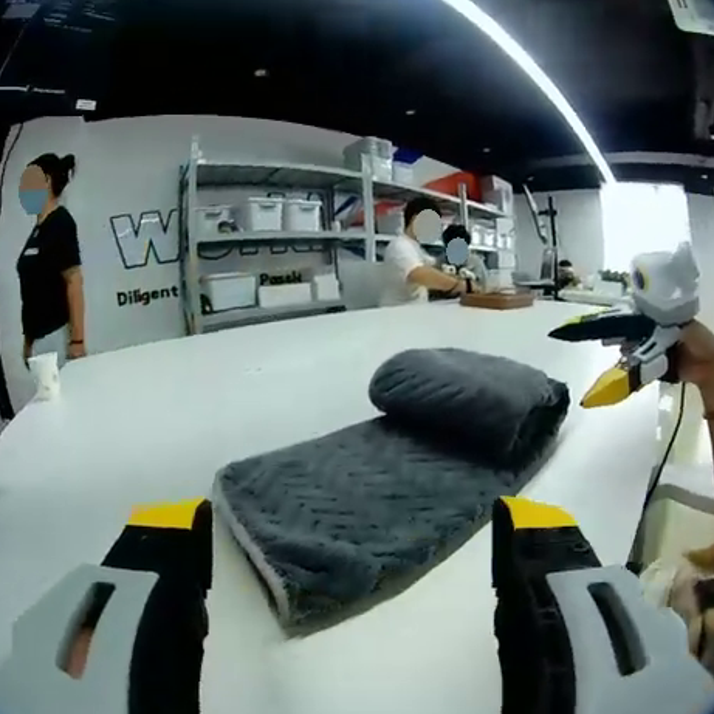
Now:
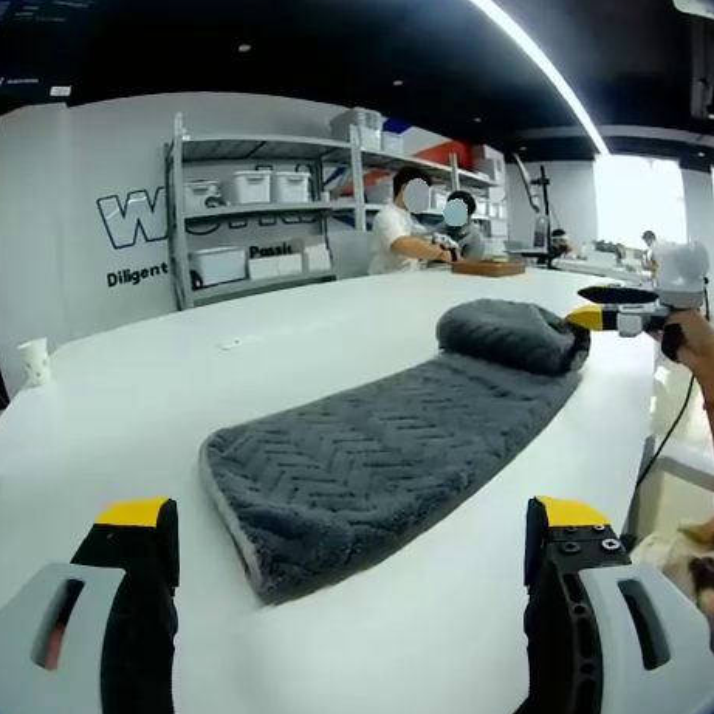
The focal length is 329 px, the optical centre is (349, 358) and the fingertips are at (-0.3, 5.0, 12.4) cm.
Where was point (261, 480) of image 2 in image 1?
[280, 513]
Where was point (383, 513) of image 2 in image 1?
[405, 544]
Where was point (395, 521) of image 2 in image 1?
[417, 551]
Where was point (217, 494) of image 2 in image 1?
[237, 527]
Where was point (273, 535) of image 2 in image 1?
[299, 568]
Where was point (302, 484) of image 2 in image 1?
[322, 516]
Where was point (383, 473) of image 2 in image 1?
[400, 505]
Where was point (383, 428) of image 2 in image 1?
[397, 461]
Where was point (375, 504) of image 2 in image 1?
[396, 535]
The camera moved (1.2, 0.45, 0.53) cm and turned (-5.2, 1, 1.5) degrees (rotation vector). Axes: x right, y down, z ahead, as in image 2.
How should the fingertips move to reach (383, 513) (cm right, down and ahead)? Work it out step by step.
Match in image 1: (405, 544)
Lens distortion: too large to triangulate
Depth by eye ~ 16.6 cm
Right of the camera ~ 1.9 cm
Down from the camera ~ 8.5 cm
From the fingertips = (right, down, depth) - fingertips = (1.9, 8.5, 16.6) - (-0.3, 5.0, 12.4) = (2.2, 3.5, 4.2) cm
Between the fingers? no
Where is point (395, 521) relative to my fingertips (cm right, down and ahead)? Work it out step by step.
Match in image 1: (417, 551)
Lens distortion: too large to triangulate
Depth by eye ~ 16.1 cm
Right of the camera ~ 2.5 cm
Down from the camera ~ 8.8 cm
From the fingertips = (right, down, depth) - fingertips = (2.5, 8.8, 16.1) - (-0.3, 5.0, 12.4) = (2.8, 3.8, 3.7) cm
Between the fingers? no
